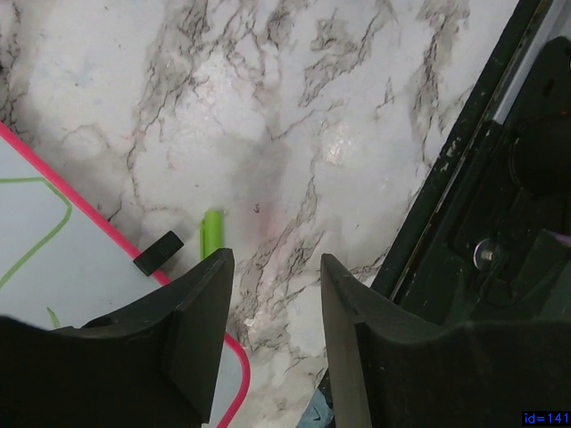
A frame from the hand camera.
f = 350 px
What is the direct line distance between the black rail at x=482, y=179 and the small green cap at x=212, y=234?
Around 0.218 m.
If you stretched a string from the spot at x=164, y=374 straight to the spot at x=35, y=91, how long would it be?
Around 0.228 m.
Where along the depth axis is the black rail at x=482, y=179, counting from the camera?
Around 0.283 m.
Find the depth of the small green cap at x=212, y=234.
Around 0.236 m.
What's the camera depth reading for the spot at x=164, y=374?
Around 0.069 m.
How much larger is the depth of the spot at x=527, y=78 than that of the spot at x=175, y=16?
Around 0.056 m.
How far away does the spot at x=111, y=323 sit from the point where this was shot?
Around 0.071 m.
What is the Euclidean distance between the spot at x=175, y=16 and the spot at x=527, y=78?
Around 0.281 m.
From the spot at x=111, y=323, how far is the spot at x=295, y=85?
Around 0.218 m.
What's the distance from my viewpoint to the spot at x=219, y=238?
Around 0.239 m.
